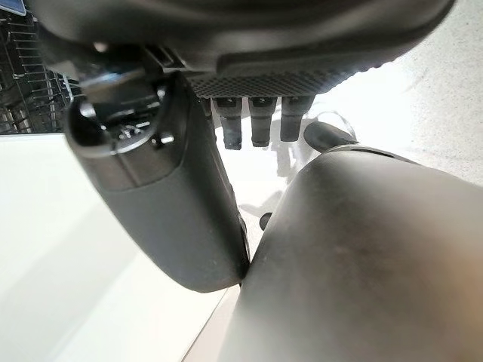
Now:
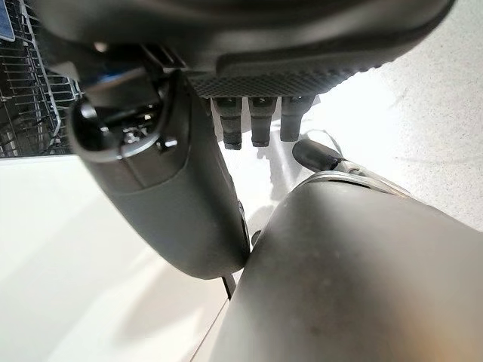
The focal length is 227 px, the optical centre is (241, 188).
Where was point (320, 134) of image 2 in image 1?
[331, 116]
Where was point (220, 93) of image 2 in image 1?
on the gripper
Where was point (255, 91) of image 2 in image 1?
on the gripper
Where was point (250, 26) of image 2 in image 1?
on the gripper
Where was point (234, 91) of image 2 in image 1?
on the gripper
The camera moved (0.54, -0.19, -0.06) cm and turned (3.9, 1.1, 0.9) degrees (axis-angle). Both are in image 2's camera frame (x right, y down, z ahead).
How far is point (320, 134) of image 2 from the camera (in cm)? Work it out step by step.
Match in image 1: (331, 116)
Lens distortion: small
Corrected for the turn = (331, 116) rotated by (-3.9, -1.1, -0.9) degrees = (323, 132)
Disparity in x = 323 - 320 = 3 px, too small to triangulate
Depth by eye: about 60.4 cm
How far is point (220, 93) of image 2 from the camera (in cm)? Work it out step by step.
Match in image 1: it moves with the camera, so can't triangulate
Depth by eye: about 7.7 cm
